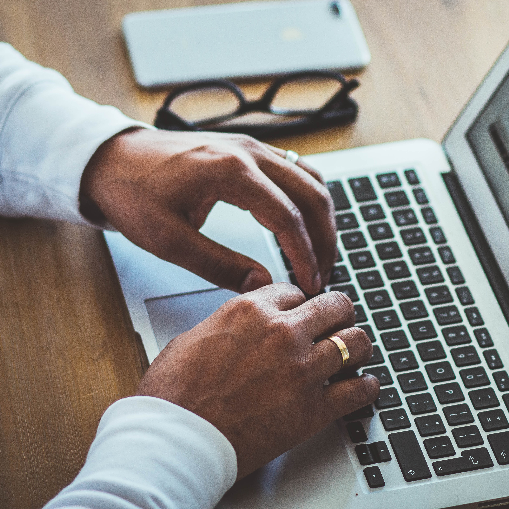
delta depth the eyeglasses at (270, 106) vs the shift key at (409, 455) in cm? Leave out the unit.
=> 20.2
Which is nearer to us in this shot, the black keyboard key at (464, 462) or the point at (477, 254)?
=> black keyboard key at (464, 462)
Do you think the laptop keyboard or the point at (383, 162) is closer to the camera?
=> laptop keyboard
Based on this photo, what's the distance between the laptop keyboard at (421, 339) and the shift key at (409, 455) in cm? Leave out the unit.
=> 9.1
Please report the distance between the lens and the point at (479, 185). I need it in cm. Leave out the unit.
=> 80.3
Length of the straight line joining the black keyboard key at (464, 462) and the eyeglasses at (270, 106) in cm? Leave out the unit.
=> 34.3
